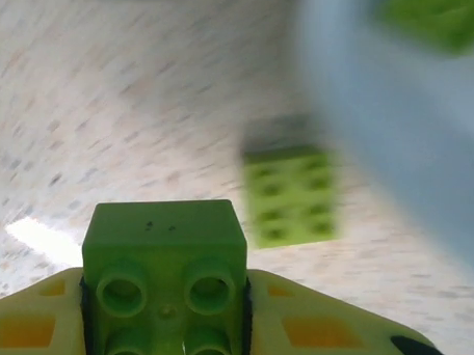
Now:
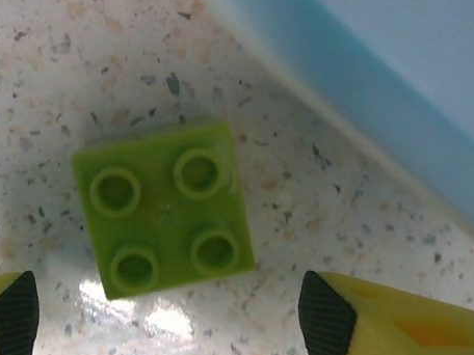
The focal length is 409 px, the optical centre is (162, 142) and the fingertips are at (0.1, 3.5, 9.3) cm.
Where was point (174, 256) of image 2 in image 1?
[297, 227]
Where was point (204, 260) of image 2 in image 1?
[314, 229]
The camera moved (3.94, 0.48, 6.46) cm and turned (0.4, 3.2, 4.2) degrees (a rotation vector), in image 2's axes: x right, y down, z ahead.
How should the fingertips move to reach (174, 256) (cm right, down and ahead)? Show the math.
Same point in image 1: (297, 227)
Lens distortion: small
Corrected for the turn = (297, 227) rotated by (-0.4, -3.2, -4.2) degrees = (278, 219)
Shift in x = 278 - 174 = 104 px
Pixels from centre = 278 - 162 = 116 px
Depth = (focal length * move right - pixels from centre * move ahead) / shift = (409 * 3.94 - 116 * 6.46) / 104 = (1611.46 - 749.36) / 104 = 862.1 / 104 = 8.3 cm
Right of the camera = (x - centre x) * depth / focal length = (174 - 162) * 8.3 / 409 = 0.2 cm
Down from the camera = (y - centre y) * depth / focal length = (256 - 142) * 8.3 / 409 = 2.3 cm
Offset = (right, down, depth) - fingertips = (0.2, 2.3, 8.3) - (0.1, 3.5, 9.3) = (0.1, -1.2, -1.0) cm
Between the fingers? maybe
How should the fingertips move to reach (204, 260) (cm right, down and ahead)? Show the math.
Same point in image 1: (314, 229)
Lens distortion: small
Corrected for the turn = (314, 229) rotated by (-0.4, -3.2, -4.2) degrees = (295, 220)
Shift in x = 295 - 204 = 91 px
Pixels from centre = 295 - 162 = 133 px
Depth = (focal length * move right - pixels from centre * move ahead) / shift = (409 * 3.94 - 133 * 6.46) / 91 = (1611.46 - 859.18) / 91 = 752.28 / 91 = 8.3 cm
Right of the camera = (x - centre x) * depth / focal length = (204 - 162) * 8.3 / 409 = 0.9 cm
Down from the camera = (y - centre y) * depth / focal length = (260 - 142) * 8.3 / 409 = 2.4 cm
Offset = (right, down, depth) - fingertips = (0.9, 2.4, 8.3) - (0.1, 3.5, 9.3) = (0.8, -1.1, -1.0) cm
Between the fingers? maybe
